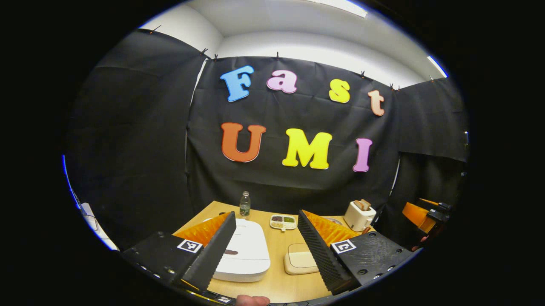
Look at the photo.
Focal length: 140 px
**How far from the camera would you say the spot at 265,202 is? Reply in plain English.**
The distance between the camera and the spot at 265,202 comes out to 93.7 cm.

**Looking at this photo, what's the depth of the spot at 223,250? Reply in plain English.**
The depth at the spot at 223,250 is 8.8 cm.

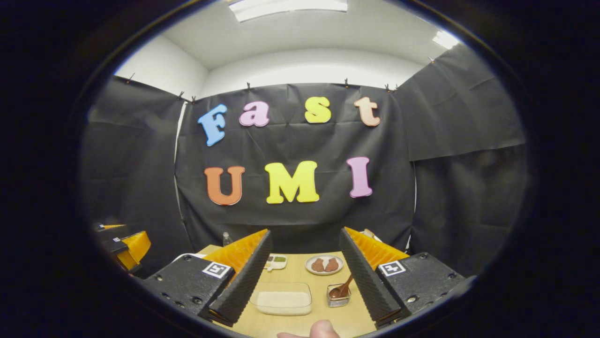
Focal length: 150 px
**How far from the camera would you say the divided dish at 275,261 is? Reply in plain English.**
The distance between the camera and the divided dish at 275,261 comes out to 71.3 cm.

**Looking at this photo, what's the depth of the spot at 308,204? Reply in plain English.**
The depth at the spot at 308,204 is 100.4 cm.

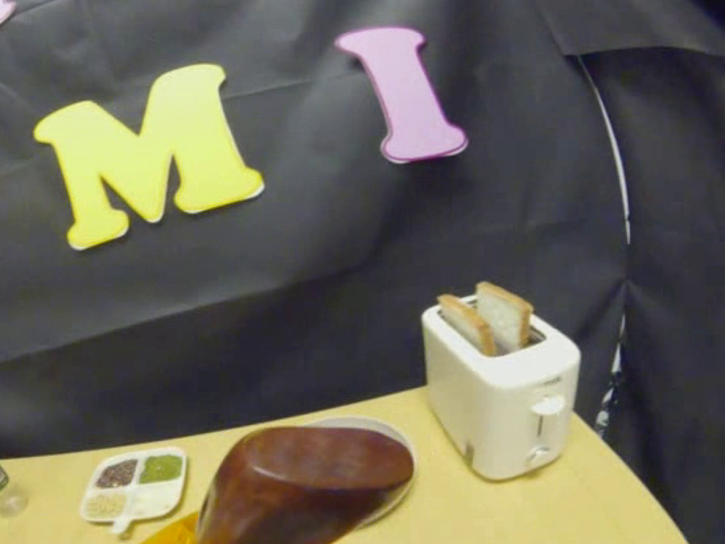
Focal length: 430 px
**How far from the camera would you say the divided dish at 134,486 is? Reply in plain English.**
The distance between the camera and the divided dish at 134,486 comes out to 45.5 cm.

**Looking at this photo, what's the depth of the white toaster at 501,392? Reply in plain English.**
The depth at the white toaster at 501,392 is 39.3 cm.

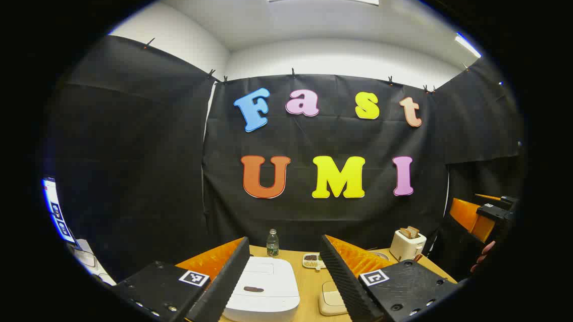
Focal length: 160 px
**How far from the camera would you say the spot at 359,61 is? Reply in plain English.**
The distance between the camera and the spot at 359,61 comes out to 113.5 cm.

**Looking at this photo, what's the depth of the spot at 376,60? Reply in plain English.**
The depth at the spot at 376,60 is 110.3 cm.

